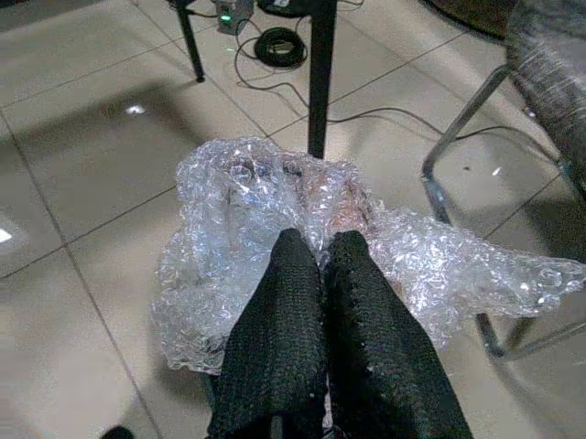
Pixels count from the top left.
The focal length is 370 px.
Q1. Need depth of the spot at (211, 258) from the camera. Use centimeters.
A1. 12.2 cm.

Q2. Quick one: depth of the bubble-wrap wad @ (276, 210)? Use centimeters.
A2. 11.3 cm.

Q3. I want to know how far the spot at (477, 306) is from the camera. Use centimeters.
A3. 11.8 cm.

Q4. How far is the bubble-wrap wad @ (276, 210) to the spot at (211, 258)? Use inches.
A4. 1.1 in.

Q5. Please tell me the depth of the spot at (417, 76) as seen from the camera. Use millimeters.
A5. 1076 mm.

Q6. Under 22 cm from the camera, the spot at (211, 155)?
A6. Yes.

